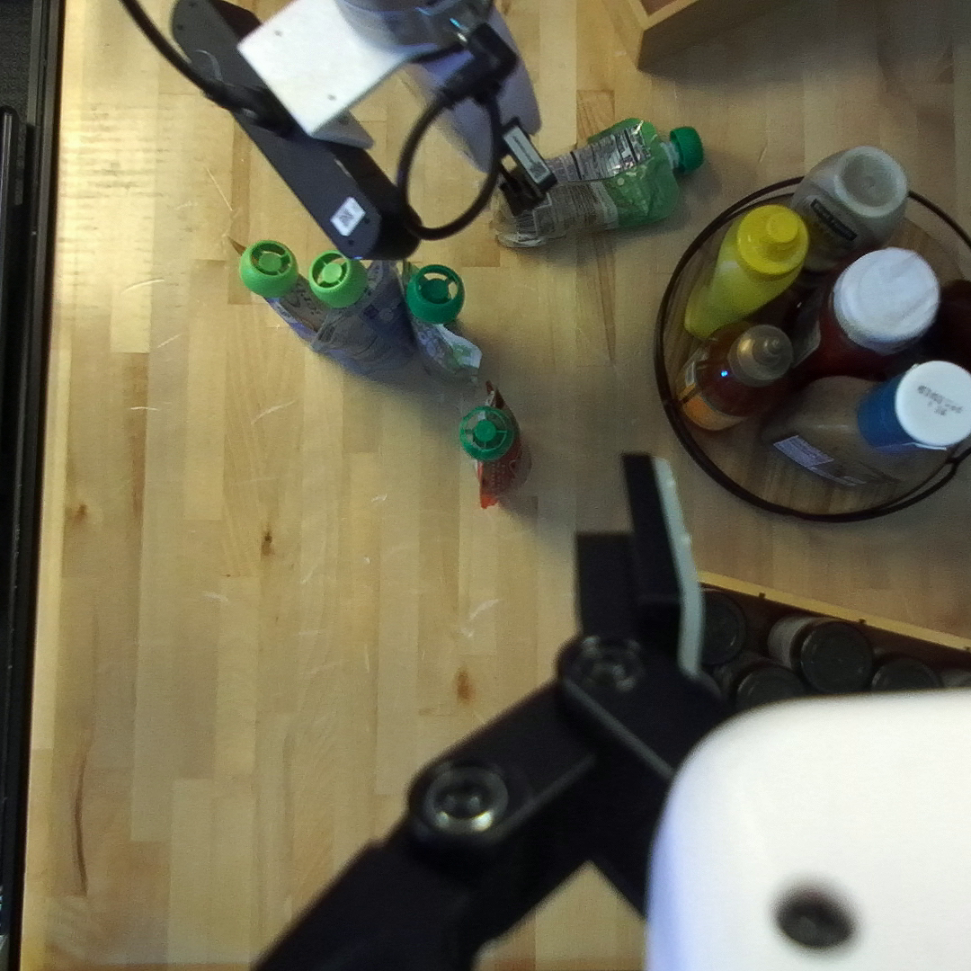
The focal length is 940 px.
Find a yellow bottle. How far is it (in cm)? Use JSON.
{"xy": [762, 247], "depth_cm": 52.3}
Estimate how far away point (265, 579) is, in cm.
67.3
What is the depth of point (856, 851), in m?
0.076
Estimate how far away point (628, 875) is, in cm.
11.4
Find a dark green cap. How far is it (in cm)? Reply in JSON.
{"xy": [433, 288], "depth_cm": 53.3}
